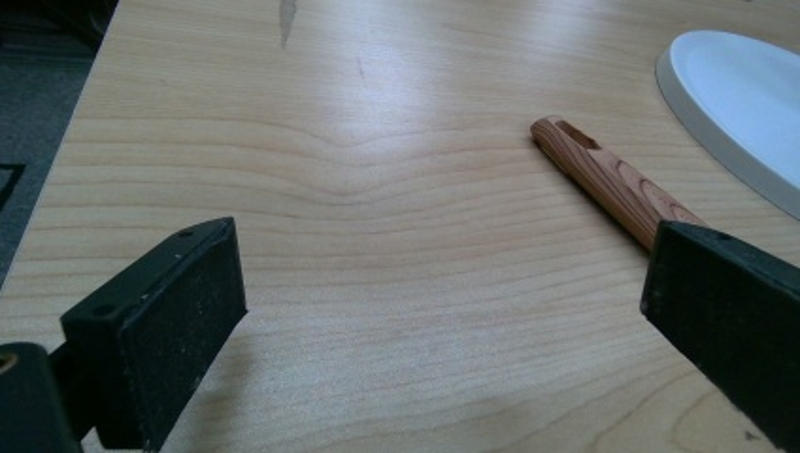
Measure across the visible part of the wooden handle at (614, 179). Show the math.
Actual size ≈ 1.9 cm
Endpoints: (597, 202), (628, 163)
Size in pixels = sqrt((628 - 597)^2 + (202 - 163)^2) = 50 px
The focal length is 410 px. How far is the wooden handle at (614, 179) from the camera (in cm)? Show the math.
Distance from the camera = focal length * actual size / size in pixels = 410 * 1.9 / 50 = 15.6 cm
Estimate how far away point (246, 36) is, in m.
0.188
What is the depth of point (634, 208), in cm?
15.7
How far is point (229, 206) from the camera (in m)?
0.131
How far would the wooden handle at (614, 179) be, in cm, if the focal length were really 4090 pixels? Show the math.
Distance from the camera = focal length * actual size / size in pixels = 4090 * 1.9 / 50 = 155.4 cm
